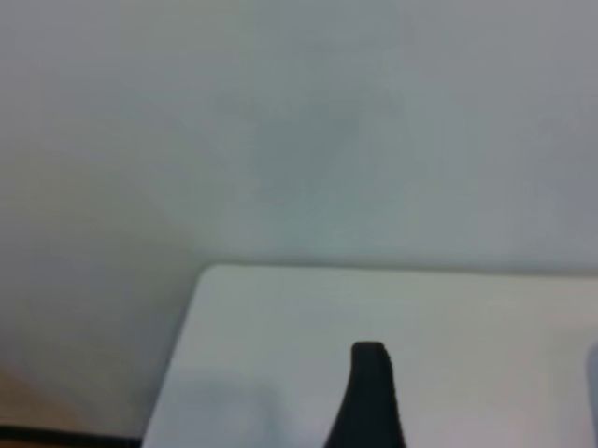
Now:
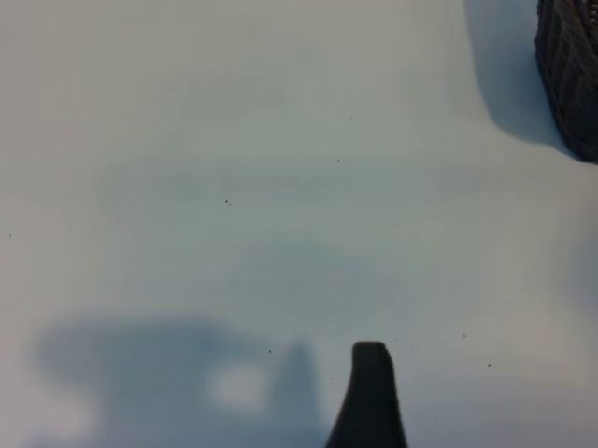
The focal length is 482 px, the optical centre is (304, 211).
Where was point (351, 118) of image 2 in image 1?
out of view
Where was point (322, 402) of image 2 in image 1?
out of view
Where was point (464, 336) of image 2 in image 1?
out of view
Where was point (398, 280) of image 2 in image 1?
out of view
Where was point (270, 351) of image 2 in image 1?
out of view
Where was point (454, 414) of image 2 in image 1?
out of view
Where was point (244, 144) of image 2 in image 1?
out of view
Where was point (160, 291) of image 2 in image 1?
out of view
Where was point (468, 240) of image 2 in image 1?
out of view
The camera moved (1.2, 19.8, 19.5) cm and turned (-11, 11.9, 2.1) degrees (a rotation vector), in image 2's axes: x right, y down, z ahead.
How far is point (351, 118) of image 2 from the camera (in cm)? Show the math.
Match in image 1: out of view, so can't triangulate
Depth by eye: about 30.4 cm
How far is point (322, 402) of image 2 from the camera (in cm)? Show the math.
Match in image 1: out of view, so can't triangulate
Depth by eye: about 22.2 cm
